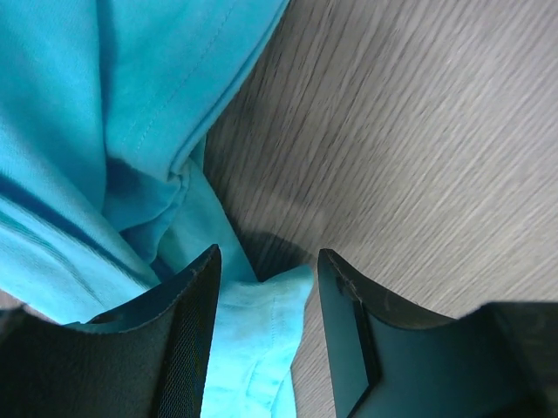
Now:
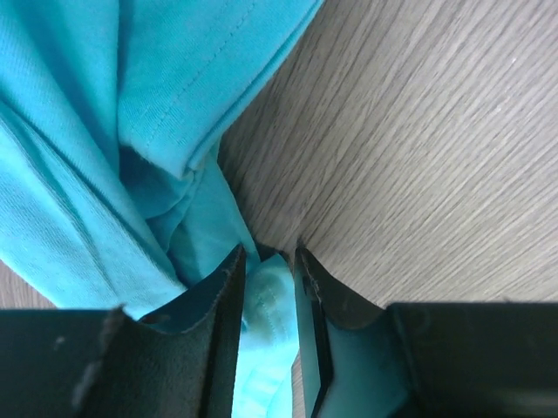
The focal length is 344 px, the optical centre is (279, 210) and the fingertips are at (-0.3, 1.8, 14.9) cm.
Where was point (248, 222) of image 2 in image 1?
[236, 225]
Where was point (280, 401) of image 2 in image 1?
[282, 402]
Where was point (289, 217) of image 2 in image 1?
[273, 217]
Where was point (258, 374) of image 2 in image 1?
[258, 375]
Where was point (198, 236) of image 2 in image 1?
[188, 241]
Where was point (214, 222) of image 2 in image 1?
[203, 228]
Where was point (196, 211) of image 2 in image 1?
[185, 217]
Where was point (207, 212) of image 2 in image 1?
[195, 218]
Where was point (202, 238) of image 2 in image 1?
[192, 243]
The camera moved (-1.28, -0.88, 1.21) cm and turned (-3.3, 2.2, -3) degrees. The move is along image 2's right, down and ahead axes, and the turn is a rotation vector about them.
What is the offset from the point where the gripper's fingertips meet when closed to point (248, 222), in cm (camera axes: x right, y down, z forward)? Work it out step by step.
In image 1: (236, 225)
Lens distortion: small
Without the rotation = (236, 225) rotated by (3.3, -2.2, 3) degrees = (222, 203)
Parallax in x = 222 - 248 = -26 px
Pixels from centre = 222 - 279 = -57 px
Depth = (focal length * move right - pixels from centre * move ahead) / parallax = (344 * (-1.28) - (-57) * 1.21) / (-26) = (-440.32 - (-68.97)) / (-26) = -371.35 / (-26) = 14.3 cm
Right of the camera = (x - centre x) * depth / focal length = (248 - 279) * 14.3 / 344 = -1.3 cm
Down from the camera = (y - centre y) * depth / focal length = (222 - 210) * 14.3 / 344 = 0.5 cm
From the fingertips = (right, down, depth) - fingertips = (-1.3, 0.5, 14.3) - (-0.3, 1.8, 14.9) = (-1.0, -1.3, -0.6) cm
Between the fingers? maybe
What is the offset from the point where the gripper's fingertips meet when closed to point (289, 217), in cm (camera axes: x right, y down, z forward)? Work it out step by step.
In image 1: (273, 217)
Lens distortion: small
Without the rotation = (273, 217) rotated by (3.3, -2.2, 3) degrees = (260, 197)
Parallax in x = 260 - 289 = -29 px
Pixels from centre = 260 - 279 = -19 px
Depth = (focal length * move right - pixels from centre * move ahead) / parallax = (344 * (-1.28) - (-19) * 1.21) / (-29) = (-440.32 - (-22.99)) / (-29) = -417.33 / (-29) = 14.4 cm
Right of the camera = (x - centre x) * depth / focal length = (289 - 279) * 14.4 / 344 = 0.4 cm
Down from the camera = (y - centre y) * depth / focal length = (217 - 210) * 14.4 / 344 = 0.3 cm
From the fingertips = (right, down, depth) - fingertips = (0.4, 0.3, 14.4) - (-0.3, 1.8, 14.9) = (0.7, -1.5, -0.5) cm
Between the fingers? maybe
